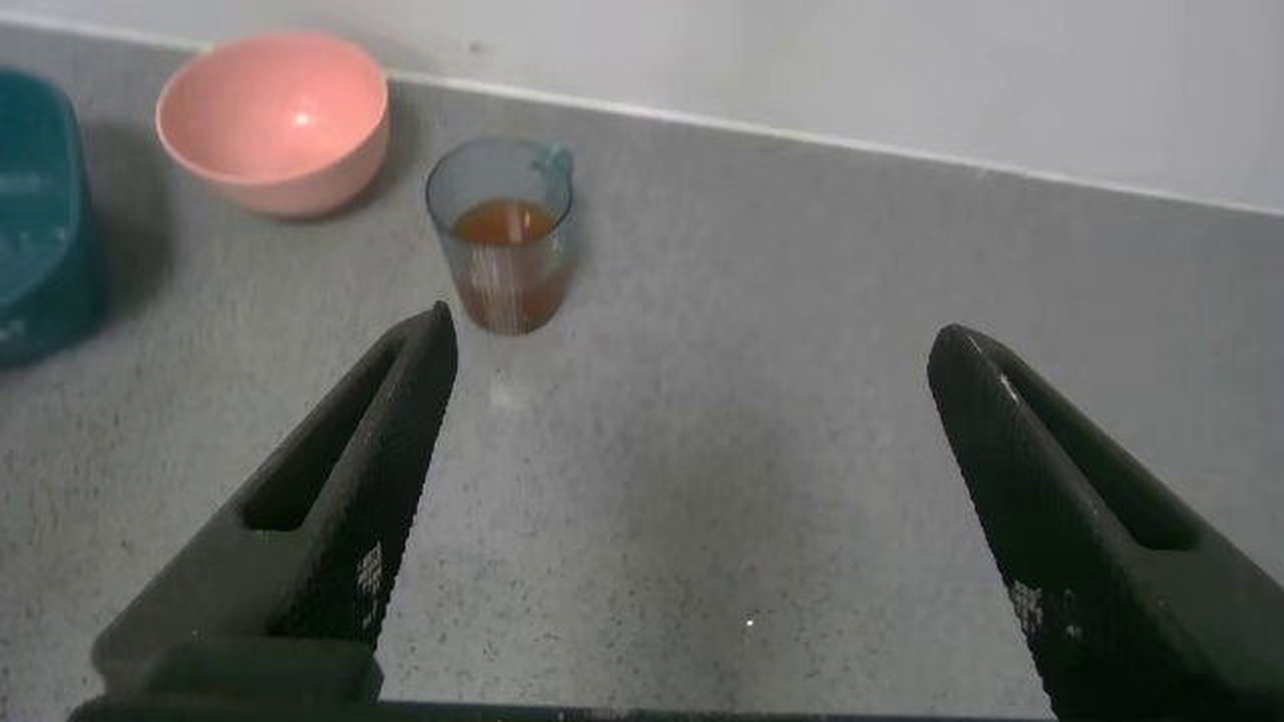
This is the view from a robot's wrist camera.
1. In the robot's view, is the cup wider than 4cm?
Yes.
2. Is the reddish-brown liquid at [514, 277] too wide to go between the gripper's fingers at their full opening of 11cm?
No.
